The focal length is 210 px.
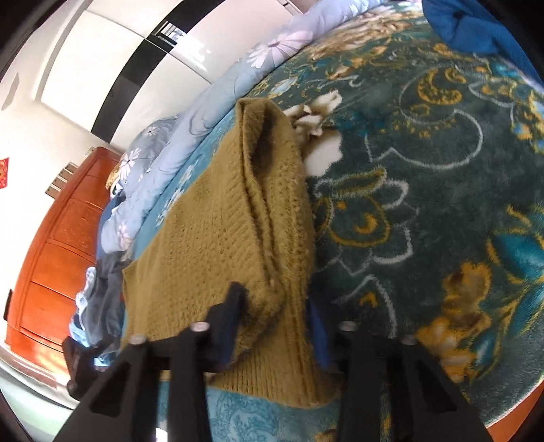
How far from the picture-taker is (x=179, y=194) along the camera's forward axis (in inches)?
18.73

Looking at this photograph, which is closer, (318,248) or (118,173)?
(318,248)

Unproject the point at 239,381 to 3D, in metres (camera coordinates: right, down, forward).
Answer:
(-0.020, 0.097, 0.110)

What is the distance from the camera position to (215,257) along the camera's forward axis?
0.547 feet

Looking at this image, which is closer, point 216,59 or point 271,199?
point 271,199

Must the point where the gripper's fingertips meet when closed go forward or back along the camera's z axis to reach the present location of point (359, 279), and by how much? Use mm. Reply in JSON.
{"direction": "back", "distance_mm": 22}

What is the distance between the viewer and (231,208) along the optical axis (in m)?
0.17

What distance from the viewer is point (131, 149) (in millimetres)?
1077

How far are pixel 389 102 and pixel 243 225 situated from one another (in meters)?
0.16

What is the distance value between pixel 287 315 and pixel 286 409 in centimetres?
7.2

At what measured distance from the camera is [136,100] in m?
1.30

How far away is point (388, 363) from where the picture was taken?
0.198ft

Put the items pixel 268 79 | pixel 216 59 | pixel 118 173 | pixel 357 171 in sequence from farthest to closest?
pixel 216 59, pixel 118 173, pixel 268 79, pixel 357 171

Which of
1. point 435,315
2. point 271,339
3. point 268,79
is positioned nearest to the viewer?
point 435,315

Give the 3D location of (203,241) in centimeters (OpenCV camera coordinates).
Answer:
(-6.5, 0.8, 19.3)

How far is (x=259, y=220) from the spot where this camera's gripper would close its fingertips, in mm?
47

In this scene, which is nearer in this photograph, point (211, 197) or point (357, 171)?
point (357, 171)

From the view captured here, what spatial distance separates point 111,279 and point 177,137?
0.52 metres

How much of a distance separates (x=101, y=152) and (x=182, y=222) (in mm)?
1823

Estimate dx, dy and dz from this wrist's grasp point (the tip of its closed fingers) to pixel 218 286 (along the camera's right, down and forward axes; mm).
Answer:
(-41, 4, 22)

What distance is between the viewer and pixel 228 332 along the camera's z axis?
0.262 ft

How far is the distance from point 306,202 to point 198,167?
0.39 m

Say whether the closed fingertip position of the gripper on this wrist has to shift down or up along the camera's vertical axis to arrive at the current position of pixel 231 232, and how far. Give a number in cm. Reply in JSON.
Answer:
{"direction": "up", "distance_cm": 3.7}

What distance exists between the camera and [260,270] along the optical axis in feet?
0.39

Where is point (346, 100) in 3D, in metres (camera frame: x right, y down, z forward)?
(0.078, -0.136, 0.173)

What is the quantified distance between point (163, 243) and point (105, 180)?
1.48 metres

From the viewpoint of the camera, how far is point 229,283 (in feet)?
0.47
